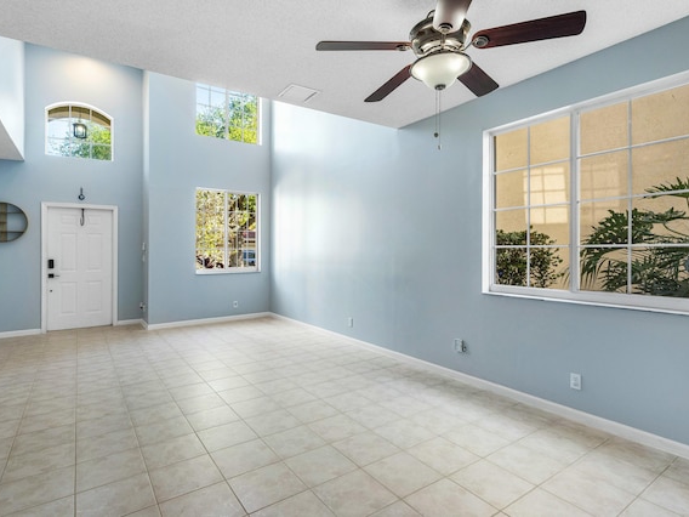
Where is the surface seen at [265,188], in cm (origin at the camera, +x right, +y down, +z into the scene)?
(-152, -134, 724)

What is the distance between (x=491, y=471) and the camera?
7.31 ft

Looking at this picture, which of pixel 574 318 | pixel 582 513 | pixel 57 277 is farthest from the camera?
pixel 57 277

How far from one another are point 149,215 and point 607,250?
6.03 meters

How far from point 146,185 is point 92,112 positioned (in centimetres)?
153

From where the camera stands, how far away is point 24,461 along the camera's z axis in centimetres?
231

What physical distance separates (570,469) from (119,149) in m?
7.33

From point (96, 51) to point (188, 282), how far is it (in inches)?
168

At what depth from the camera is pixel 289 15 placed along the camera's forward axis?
2305 mm

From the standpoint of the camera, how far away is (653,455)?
2.40 m

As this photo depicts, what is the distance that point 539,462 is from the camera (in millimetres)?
2313

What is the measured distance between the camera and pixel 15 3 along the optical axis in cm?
214

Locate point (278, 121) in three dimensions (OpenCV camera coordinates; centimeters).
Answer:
(-123, -253, 700)

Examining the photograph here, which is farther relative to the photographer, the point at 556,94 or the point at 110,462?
the point at 556,94

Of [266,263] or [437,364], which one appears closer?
[437,364]

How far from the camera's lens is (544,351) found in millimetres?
3090

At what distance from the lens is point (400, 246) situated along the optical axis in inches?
174

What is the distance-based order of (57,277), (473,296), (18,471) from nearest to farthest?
(18,471)
(473,296)
(57,277)

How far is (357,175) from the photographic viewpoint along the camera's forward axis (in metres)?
5.11

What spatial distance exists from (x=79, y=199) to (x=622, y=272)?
719cm

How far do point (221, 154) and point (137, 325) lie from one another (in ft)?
10.8

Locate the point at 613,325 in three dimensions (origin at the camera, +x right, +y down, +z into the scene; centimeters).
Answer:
(191, 48, 270)

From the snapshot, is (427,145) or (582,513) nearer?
(582,513)
